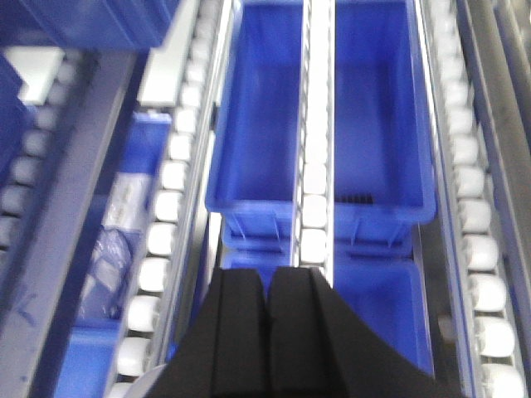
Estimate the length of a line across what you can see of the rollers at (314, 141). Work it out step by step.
Actual size ~ 3.7 cm
Endpoints: (299, 141), (333, 142)
Apparent size = sqrt((333 - 299)**2 + (142 - 141)**2) = 34 px
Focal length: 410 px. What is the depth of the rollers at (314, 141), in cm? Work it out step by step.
Distance = focal length * actual size / apparent size = 410 * 3.7 / 34 = 44.6 cm
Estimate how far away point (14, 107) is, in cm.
47.0
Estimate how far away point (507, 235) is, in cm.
38.6
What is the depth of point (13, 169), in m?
0.436
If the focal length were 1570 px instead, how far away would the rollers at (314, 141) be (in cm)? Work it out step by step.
Distance = focal length * actual size / apparent size = 1570 * 3.7 / 34 = 170.9 cm
